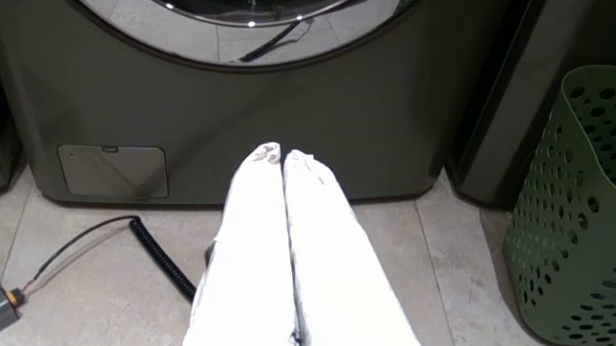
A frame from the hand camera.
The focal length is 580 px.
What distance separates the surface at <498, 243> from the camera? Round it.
98 cm.
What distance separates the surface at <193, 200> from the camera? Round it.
92 cm.
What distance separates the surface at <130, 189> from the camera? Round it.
89 cm.
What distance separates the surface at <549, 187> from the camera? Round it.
78 cm.
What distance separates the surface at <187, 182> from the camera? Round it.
89 cm.
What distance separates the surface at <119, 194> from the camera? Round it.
89 cm.
